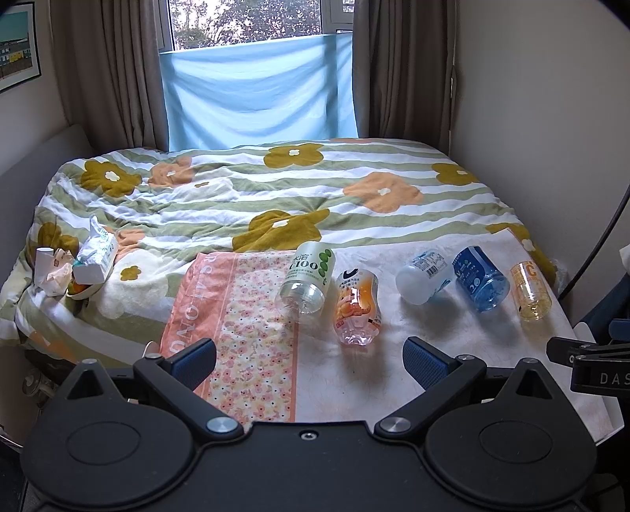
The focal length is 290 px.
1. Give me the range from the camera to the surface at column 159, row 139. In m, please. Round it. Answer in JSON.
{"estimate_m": 1.46}
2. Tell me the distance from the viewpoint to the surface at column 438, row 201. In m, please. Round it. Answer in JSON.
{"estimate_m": 0.93}
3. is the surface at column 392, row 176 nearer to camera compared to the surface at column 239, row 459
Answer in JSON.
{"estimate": false}
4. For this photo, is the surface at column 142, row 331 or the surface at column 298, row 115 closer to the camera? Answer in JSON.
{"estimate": "surface at column 142, row 331"}
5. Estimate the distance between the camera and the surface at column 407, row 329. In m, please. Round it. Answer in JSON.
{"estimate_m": 0.38}
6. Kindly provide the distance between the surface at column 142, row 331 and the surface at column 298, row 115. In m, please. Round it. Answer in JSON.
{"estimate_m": 1.43}
